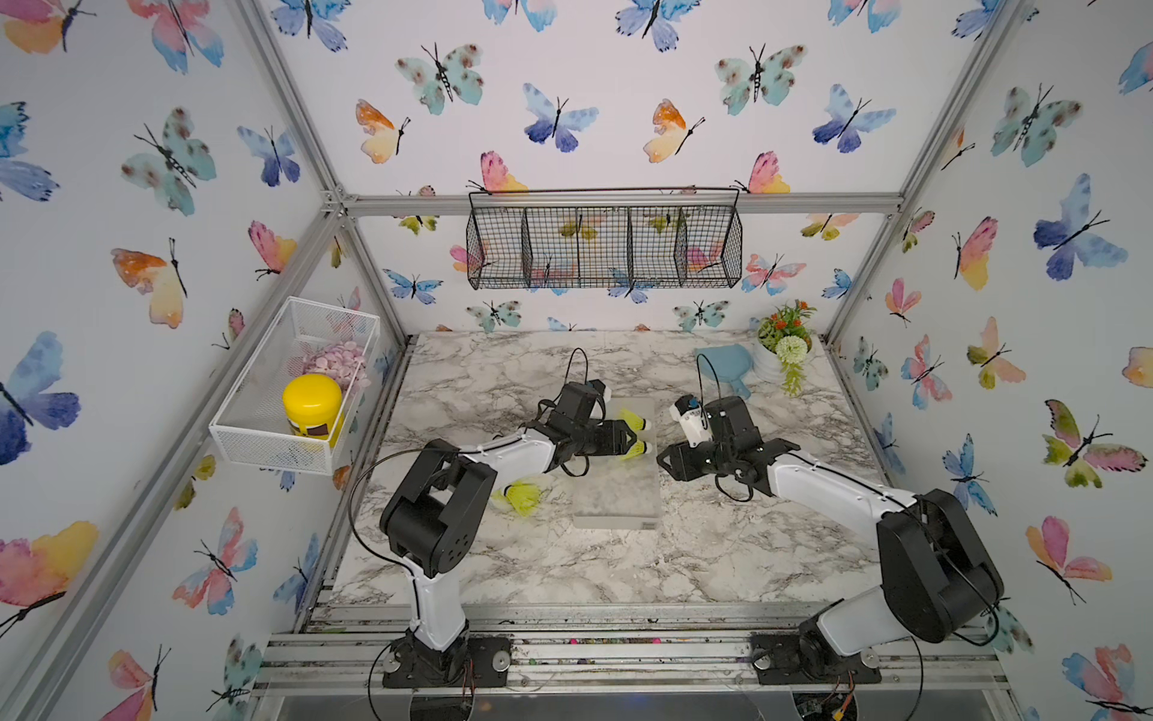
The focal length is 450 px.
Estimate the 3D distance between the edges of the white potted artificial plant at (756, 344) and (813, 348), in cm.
12.0
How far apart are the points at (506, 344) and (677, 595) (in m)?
0.744
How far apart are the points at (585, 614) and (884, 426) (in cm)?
80.4
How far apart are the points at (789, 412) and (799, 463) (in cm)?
51.7
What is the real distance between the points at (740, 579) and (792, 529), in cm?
15.5
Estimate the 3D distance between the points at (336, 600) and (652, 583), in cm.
57.4
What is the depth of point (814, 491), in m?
0.569
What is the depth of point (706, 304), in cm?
119.8
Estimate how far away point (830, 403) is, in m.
1.097
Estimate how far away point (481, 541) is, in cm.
88.8
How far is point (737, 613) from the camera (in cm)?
82.5
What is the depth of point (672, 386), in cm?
113.4
